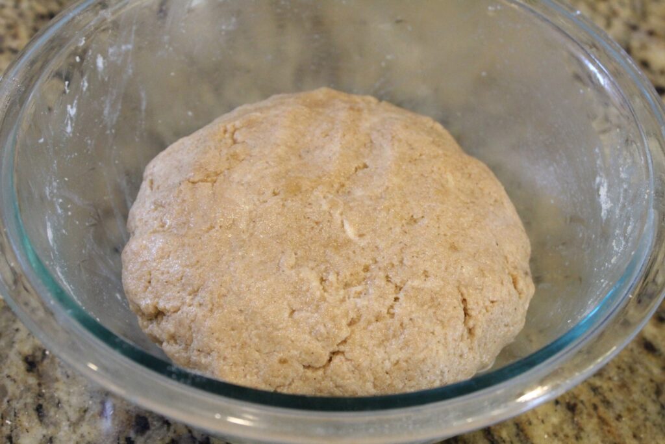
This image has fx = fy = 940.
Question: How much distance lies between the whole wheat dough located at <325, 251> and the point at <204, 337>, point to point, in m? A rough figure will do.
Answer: 0.05

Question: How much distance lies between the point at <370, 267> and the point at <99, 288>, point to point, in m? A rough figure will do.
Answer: 0.10

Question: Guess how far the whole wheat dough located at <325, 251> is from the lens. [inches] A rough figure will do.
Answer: 14

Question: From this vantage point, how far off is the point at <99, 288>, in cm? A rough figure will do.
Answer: 36

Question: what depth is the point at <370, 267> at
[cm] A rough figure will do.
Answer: 34

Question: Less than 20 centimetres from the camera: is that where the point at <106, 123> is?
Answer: Nope

